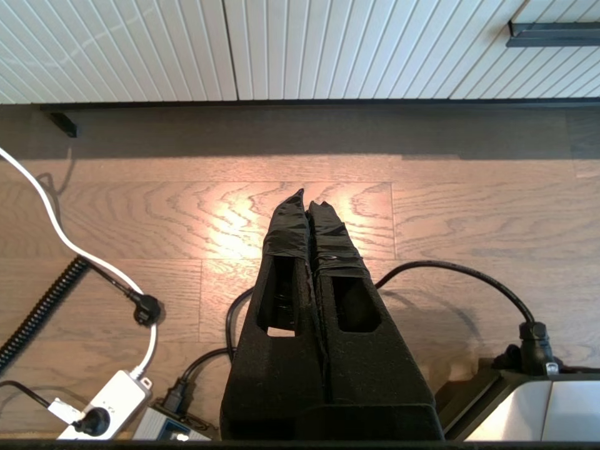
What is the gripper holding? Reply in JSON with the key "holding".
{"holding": null}
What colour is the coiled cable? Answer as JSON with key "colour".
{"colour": "black"}
What is the depth value of the power strip near (111,404), in m? Digits only.
0.560
How far does the camera sit from pixel (66,347), in m? Digits only.
0.605
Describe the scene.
A black gripper with its tips wrapped in tape points over a wooden floor. A white cabinet with a grooved front stands at the top, and there are several cables and plugs around the lower part of the view. Light reflects off the floorboards near the gripper's tips.
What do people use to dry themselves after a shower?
A towel
Depth to pixel (599,381), please. Use m. Digits only.
0.410
Camera distance of pixel (532,290), in m? Digits only.
0.682
